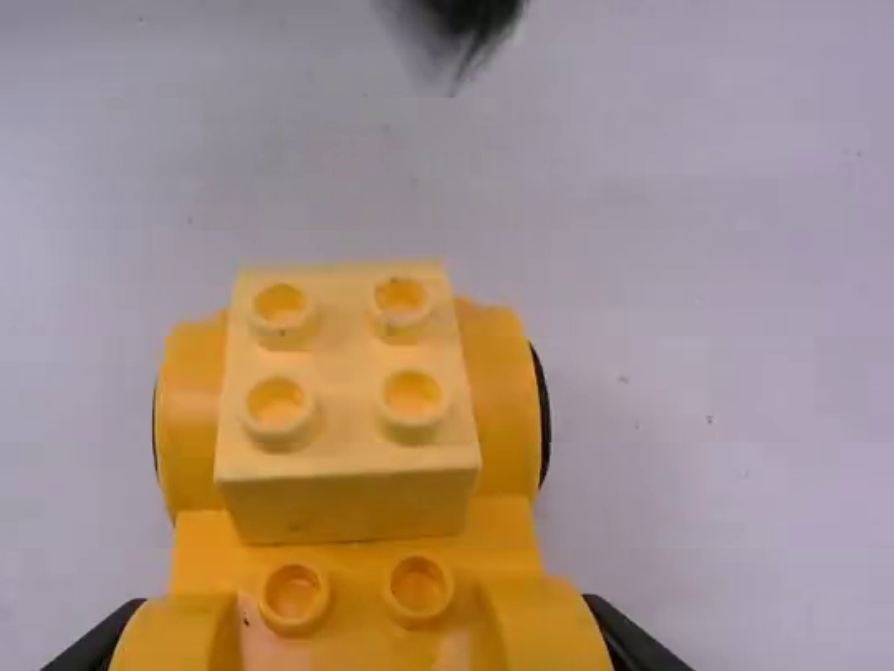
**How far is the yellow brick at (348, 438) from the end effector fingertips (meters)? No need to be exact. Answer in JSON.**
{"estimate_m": 0.03}

